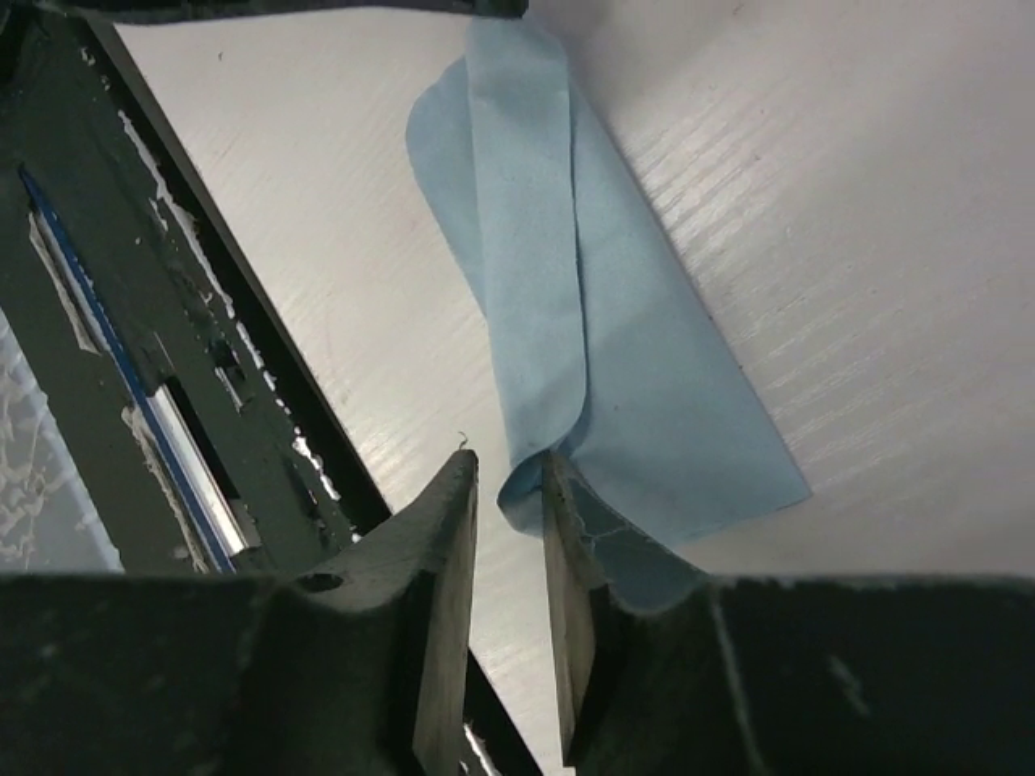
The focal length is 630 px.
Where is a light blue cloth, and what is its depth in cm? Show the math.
Pixel: (616, 371)
Opposite edges: (427, 90), (680, 543)
Size in pixels = √((680 − 427)² + (543 − 90)²) = 519 px
Real size ≈ 13.4 cm
Distance = focal length × real size / size in pixels = 630 × 13.4 / 519 = 16.3 cm
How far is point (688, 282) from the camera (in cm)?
14.2
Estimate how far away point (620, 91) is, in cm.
14.6
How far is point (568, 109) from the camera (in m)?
0.145
